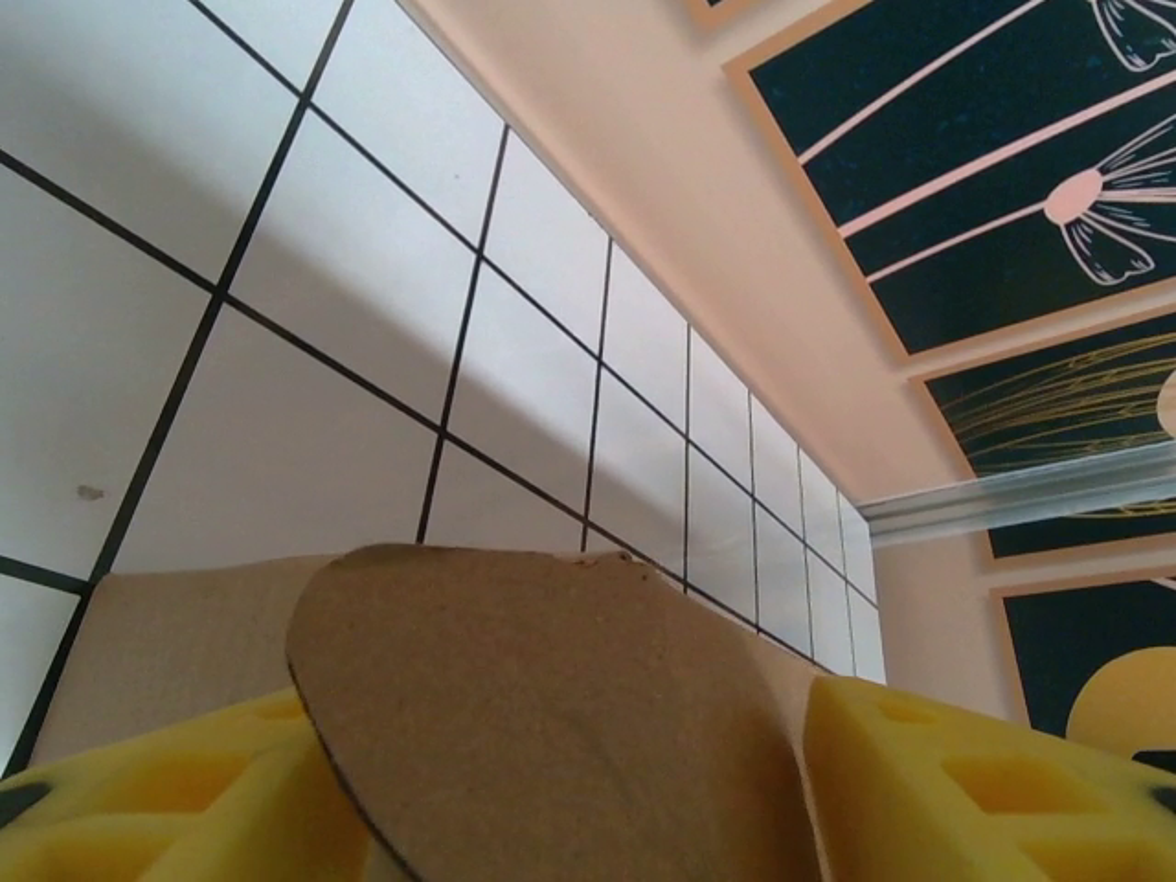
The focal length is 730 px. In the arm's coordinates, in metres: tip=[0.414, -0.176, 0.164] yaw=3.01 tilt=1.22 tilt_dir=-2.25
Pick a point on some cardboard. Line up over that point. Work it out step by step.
Cardboard: at (544, 717)
Where the gripper would land: (595, 709)
Error right in the picture ≈ -0.023 m
Error up in the picture ≈ -0.003 m
Picture right, in the arm's axes = (cos(yaw), sin(yaw)) = (cos(3.01), sin(3.01)) = (-0.991, 0.131)
Picture up, in the arm's axes = (-sin(yaw), cos(yaw)) = (-0.131, -0.991)
Move = error right · picture right + error up · picture up = -0.023 · (-0.991, 0.131) + (-0.003) · (-0.131, -0.991) = (0.023, 0.000) m
Goal = tip + move = (0.414, -0.176) + (0.023, 0.000) = (0.437, -0.176) m
Length of the move = √(0.023² + 0.000²) = 0.023 m
Lined up before the move (within 0.02 m)? 0.023 ≥ 0.02, so no
